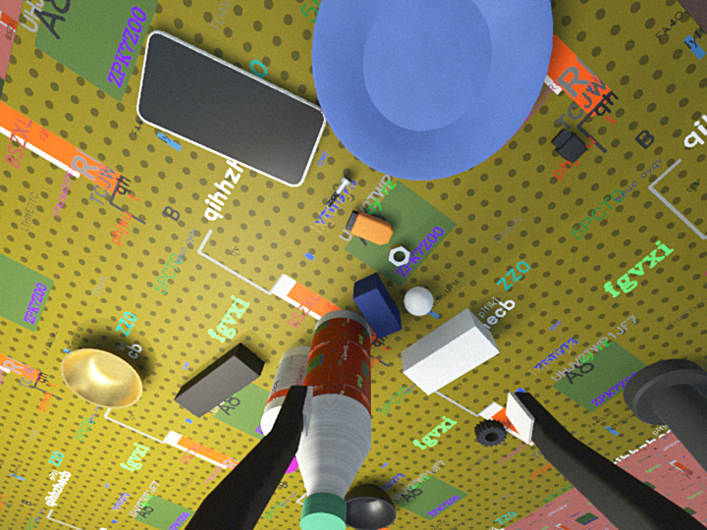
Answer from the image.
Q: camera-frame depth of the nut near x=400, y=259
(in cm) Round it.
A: Maybe 37 cm.
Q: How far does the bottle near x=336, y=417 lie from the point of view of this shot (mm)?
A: It's roughly 280 mm from the lens.
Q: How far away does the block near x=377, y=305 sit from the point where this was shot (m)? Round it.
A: It's 0.36 m away.
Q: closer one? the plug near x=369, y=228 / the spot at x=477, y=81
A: The spot at x=477, y=81 sits closer.
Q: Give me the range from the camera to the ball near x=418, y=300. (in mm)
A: It's 366 mm away.
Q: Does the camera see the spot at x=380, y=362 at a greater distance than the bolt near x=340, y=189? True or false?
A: True.
